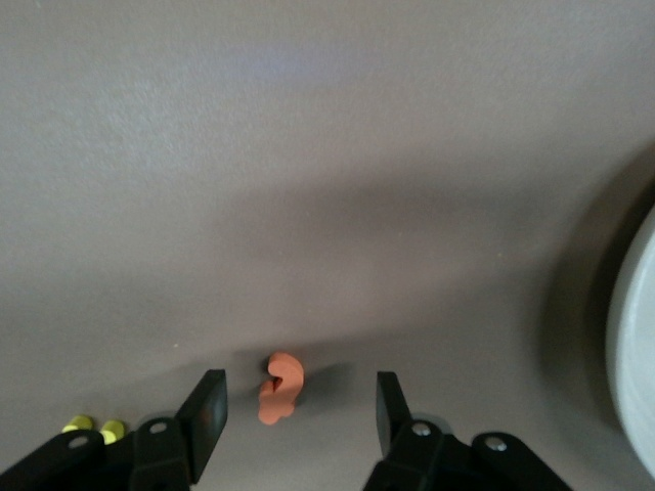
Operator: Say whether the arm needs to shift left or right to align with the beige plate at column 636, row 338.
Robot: From what I can see, right.
